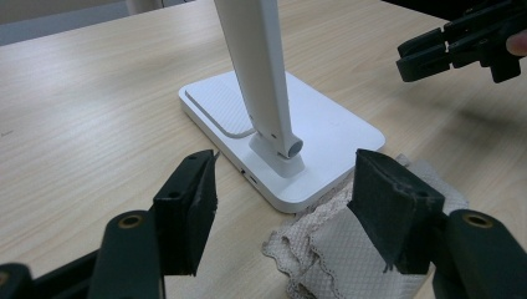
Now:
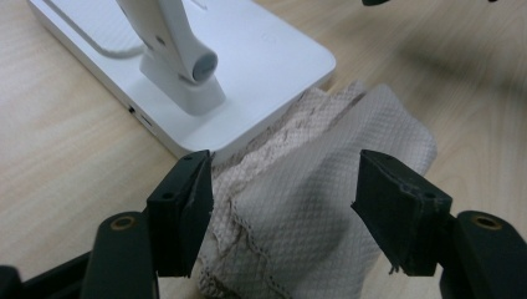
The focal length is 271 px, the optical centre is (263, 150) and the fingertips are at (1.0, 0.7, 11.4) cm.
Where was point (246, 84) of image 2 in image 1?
[318, 156]
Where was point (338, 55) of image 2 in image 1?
[387, 133]
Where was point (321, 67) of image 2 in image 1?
[373, 144]
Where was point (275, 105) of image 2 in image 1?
[339, 172]
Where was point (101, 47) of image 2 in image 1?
[226, 131]
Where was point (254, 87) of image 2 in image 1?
[324, 159]
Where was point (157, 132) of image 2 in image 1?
[260, 187]
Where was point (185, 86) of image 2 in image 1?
[280, 159]
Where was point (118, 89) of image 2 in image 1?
[236, 158]
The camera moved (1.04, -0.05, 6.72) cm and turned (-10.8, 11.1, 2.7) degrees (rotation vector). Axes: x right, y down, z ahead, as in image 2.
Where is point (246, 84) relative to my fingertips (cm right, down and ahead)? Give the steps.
Match in image 1: (318, 156)
Lens distortion: small
With the camera's turn undone = (318, 156) rotated by (10.8, -11.1, -2.7) degrees = (264, 103)
Shift in y = 103 - 84 = 19 px
Pixels from centre = 103 - 150 = -47 px
Depth = (focal length * move down - pixels from centre * move ahead) / shift = (271 * (-0.05) - (-47) * 6.72) / 19 = (-13.55 - (-315.84)) / 19 = 302.29 / 19 = 15.9 cm
Right of the camera = (x - centre x) * depth / focal length = (246 - 263) * 15.9 / 271 = -1.0 cm
Down from the camera = (y - centre y) * depth / focal length = (84 - 150) * 15.9 / 271 = -3.9 cm
From the fingertips = (right, down, depth) - fingertips = (-1.0, -3.9, 15.9) - (1.0, 0.7, 11.4) = (-2.0, -4.6, 4.5) cm
If I closed now, would that point be between the fingertips? no
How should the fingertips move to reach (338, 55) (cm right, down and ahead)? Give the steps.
Match in image 1: (387, 133)
Lens distortion: small
With the camera's turn undone = (387, 133) rotated by (10.8, -11.1, -2.7) degrees = (329, 79)
Shift in y = 79 - 55 = 24 px
Pixels from centre = 79 - 150 = -71 px
Depth = (focal length * move down - pixels from centre * move ahead) / shift = (271 * (-0.05) - (-71) * 6.72) / 24 = (-13.55 - (-477.12)) / 24 = 463.57 / 24 = 19.3 cm
Right of the camera = (x - centre x) * depth / focal length = (338 - 263) * 19.3 / 271 = 5.3 cm
Down from the camera = (y - centre y) * depth / focal length = (55 - 150) * 19.3 / 271 = -6.8 cm
From the fingertips = (right, down, depth) - fingertips = (5.3, -6.8, 19.3) - (1.0, 0.7, 11.4) = (4.3, -7.5, 7.9) cm
If I closed now, would that point be between the fingertips? no
